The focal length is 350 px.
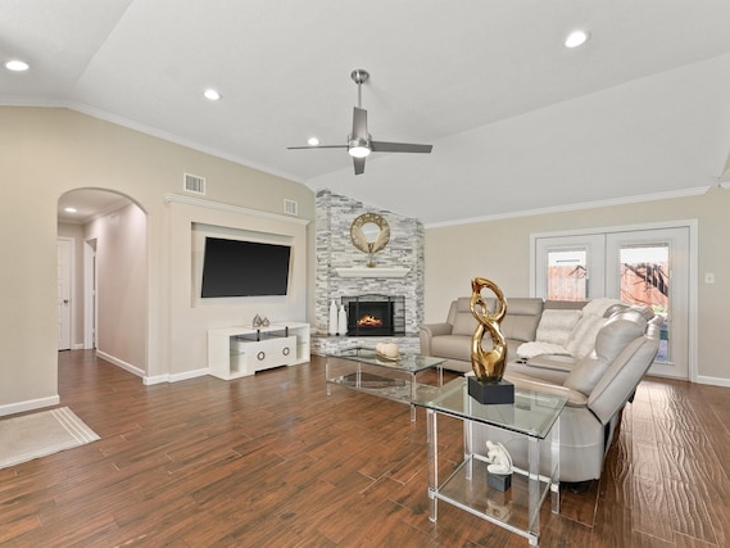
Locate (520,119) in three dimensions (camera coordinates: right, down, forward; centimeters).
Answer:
(163, -163, 369)

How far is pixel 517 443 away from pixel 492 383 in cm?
48

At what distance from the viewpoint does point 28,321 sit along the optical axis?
3.12 meters

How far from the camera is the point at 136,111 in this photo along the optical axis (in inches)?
139

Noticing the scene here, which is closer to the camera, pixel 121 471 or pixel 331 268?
pixel 121 471

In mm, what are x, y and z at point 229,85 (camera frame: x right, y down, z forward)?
(-1219, -1684, 3052)

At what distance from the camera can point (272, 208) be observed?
5235 mm

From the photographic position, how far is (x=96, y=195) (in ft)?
15.4

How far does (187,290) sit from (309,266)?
2153 millimetres

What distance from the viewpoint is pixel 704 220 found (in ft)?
13.8

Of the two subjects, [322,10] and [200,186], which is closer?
[322,10]

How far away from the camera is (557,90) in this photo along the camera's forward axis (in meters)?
3.15

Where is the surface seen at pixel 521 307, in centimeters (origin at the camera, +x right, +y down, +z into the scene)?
(207, 44, 464)

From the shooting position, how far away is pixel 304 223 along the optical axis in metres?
5.66

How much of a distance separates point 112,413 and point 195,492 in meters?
1.73

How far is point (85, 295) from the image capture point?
6134 millimetres

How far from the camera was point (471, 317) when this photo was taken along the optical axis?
4.78 metres

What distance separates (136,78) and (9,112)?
4.09 feet

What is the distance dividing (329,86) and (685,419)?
4.28 meters

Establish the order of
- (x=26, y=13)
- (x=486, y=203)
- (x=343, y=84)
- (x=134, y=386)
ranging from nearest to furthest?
(x=26, y=13) → (x=343, y=84) → (x=134, y=386) → (x=486, y=203)

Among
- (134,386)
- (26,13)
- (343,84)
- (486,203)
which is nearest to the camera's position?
(26,13)

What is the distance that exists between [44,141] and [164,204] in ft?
3.86

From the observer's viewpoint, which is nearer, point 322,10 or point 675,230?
point 322,10
